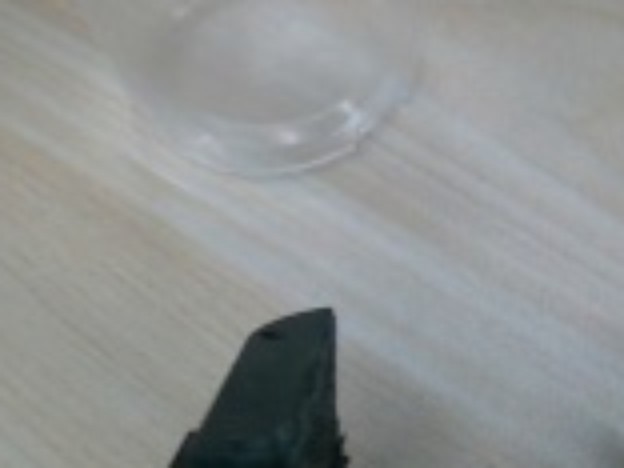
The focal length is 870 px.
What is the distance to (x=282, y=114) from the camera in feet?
0.44

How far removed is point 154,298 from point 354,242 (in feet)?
0.10

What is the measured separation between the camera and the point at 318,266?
131mm

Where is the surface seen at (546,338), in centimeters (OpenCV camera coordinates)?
(3.3, 1.5, 11.9)

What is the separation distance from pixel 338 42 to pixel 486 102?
31 mm

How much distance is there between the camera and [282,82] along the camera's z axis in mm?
131

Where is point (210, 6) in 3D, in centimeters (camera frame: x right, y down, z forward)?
(-1.3, -3.0, 12.1)

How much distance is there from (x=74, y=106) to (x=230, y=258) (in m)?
0.04

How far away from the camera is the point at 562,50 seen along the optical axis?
0.15 meters

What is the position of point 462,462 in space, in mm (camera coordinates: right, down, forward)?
(20, 30, 110)

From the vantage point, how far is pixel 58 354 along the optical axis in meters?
0.13

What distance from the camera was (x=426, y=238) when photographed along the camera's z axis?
131 millimetres

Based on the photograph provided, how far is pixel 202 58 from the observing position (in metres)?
0.13

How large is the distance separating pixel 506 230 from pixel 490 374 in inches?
0.97

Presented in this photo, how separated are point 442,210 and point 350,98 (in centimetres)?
2.2

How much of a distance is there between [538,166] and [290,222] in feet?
0.13

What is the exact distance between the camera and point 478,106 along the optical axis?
0.14 m

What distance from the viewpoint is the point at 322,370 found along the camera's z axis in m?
0.09
